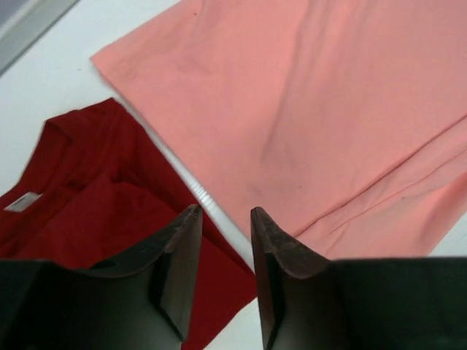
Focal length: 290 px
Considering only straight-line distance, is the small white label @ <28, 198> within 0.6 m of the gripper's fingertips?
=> Yes.
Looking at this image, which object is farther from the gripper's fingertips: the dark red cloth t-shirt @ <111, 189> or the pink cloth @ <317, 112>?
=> pink cloth
